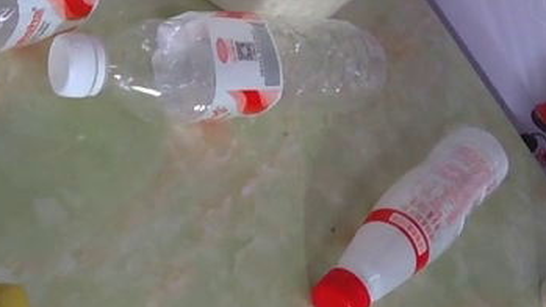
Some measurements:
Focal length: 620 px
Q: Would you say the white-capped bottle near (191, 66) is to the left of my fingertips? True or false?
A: True
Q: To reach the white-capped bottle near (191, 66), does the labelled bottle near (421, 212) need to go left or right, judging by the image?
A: Left
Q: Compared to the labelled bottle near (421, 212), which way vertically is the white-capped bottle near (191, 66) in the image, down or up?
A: Up
